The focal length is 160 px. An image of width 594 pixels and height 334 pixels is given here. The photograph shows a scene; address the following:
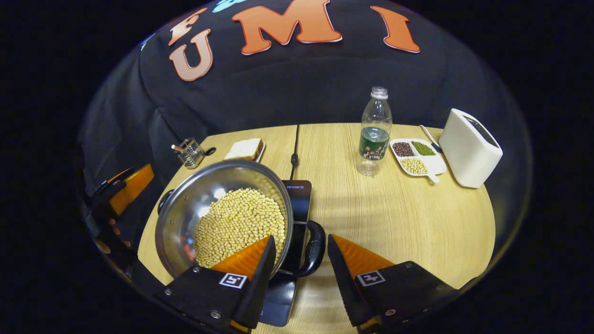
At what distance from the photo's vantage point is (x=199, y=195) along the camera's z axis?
0.27 meters

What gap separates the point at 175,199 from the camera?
23.6cm

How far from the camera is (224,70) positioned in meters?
0.52

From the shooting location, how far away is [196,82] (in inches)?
20.93

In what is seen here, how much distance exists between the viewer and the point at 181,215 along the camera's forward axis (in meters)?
0.23

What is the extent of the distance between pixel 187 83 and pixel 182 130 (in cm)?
33.2

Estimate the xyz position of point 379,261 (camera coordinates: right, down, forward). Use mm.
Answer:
(56, 70, 77)

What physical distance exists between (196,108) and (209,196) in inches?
25.66

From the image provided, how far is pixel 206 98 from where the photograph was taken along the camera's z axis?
0.61m

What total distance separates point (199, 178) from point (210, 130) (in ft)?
2.09

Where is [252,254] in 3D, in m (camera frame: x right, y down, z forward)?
(-0.033, 0.073, 0.097)

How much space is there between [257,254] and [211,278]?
1.86 inches

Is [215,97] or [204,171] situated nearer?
[204,171]

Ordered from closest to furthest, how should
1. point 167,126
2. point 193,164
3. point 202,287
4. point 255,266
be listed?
1. point 202,287
2. point 255,266
3. point 193,164
4. point 167,126

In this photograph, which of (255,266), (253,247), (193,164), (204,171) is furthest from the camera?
(193,164)

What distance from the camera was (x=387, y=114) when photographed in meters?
0.22

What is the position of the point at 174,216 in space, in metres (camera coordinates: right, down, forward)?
(-0.242, 0.101, 0.224)

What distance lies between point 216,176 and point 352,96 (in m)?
0.54

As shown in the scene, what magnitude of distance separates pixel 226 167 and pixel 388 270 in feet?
0.94

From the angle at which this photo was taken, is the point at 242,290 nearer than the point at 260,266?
Yes

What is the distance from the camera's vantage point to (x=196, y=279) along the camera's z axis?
0.05 metres

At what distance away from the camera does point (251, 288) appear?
5.6 centimetres

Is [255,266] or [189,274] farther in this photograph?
[255,266]
